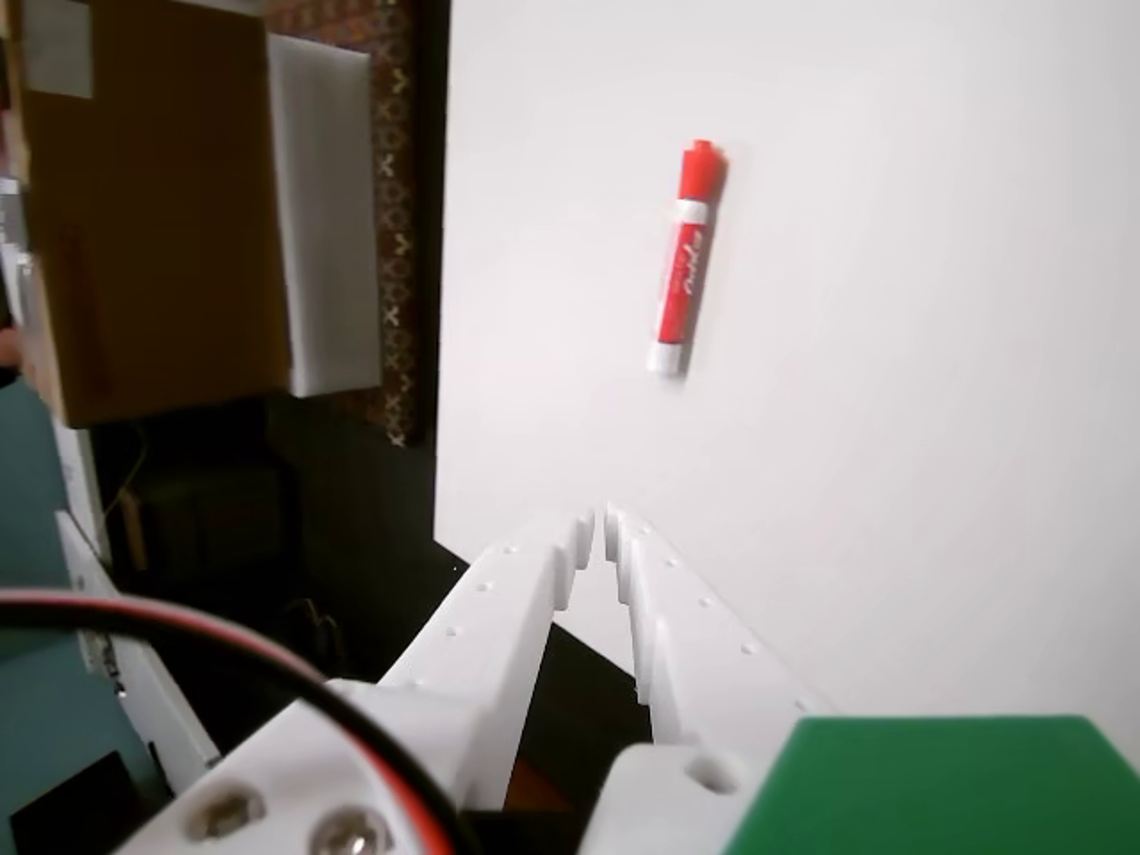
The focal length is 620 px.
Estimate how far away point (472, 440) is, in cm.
50.8
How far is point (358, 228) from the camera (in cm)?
89.9
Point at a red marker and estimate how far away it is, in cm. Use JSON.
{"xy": [702, 164], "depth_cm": 30.8}
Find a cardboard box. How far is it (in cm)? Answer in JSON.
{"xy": [152, 293], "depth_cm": 76.4}
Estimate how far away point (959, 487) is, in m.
0.275
